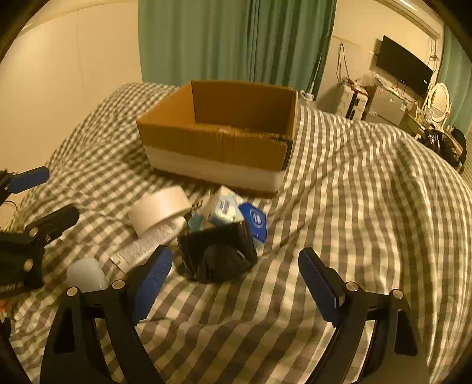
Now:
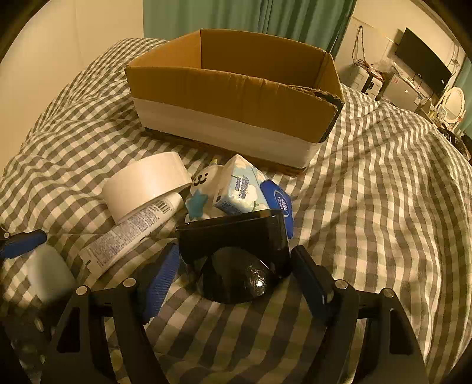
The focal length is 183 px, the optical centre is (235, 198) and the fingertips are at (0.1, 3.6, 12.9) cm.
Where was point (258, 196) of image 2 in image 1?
[236, 213]
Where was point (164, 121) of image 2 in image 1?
[168, 163]
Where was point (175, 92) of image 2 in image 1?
[175, 144]
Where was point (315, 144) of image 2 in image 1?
[279, 172]
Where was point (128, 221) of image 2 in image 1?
[147, 236]
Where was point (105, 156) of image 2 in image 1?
[124, 190]
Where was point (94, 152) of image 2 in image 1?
[115, 186]
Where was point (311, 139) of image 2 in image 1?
[275, 169]
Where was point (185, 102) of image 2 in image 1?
[183, 150]
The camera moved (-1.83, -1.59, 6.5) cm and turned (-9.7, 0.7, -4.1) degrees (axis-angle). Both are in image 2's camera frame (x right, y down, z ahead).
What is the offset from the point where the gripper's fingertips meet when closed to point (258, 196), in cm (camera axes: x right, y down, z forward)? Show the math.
Same point in image 1: (236, 213)
Lens distortion: small
Corrected for the turn = (236, 213) rotated by (9.7, -0.7, 4.1) degrees = (234, 182)
Disparity in x = 234 − 258 = -24 px
Pixels from centre = 234 − 235 = -1 px
Depth = (focal length × move right − pixels from centre × move ahead) ÷ disparity = (183 × (-1.83) − (-1) × 6.5) ÷ (-24) = (-334.89 − (-6.5)) ÷ (-24) = -328.39 ÷ (-24) = 13.7 cm
Right of the camera = (x − centre x) × depth ÷ focal length = (258 − 235) × 13.7 ÷ 183 = 1.7 cm
Down from the camera = (y − centre y) × depth ÷ focal length = (196 − 198) × 13.7 ÷ 183 = -0.1 cm
Offset = (right, down, depth) − fingertips = (1.7, -0.1, 13.7) − (0.1, 3.6, 12.9) = (1.6, -3.7, 0.8) cm
Between the fingers? no
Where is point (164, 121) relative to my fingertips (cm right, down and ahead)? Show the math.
Same point in image 1: (168, 163)
Lens distortion: too large to triangulate
Estimated depth ≈ 18.3 cm
Right of the camera ≈ -8.0 cm
Down from the camera ≈ -8.7 cm
Offset = (right, down, depth) − fingertips = (-8.0, -8.7, 18.3) − (0.1, 3.6, 12.9) = (-8.1, -12.3, 5.4) cm
Between the fingers? no
